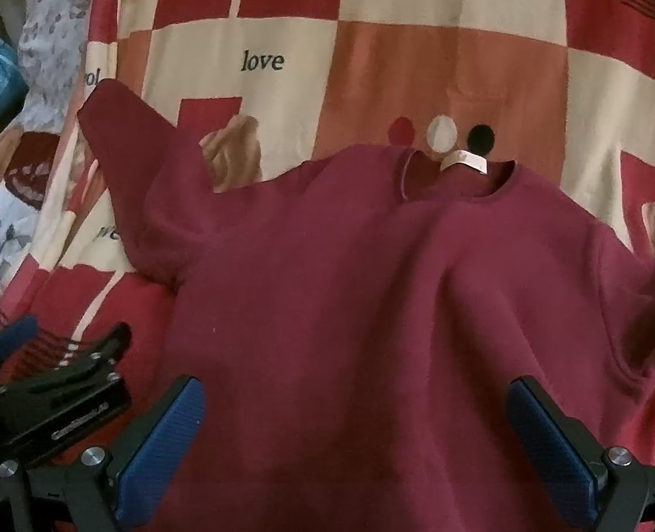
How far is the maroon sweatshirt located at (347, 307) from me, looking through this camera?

Close to 219 mm.

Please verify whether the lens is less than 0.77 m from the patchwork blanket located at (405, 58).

Yes.

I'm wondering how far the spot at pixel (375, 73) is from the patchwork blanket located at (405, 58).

The distance is about 35 mm.

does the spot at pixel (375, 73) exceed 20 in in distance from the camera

No.

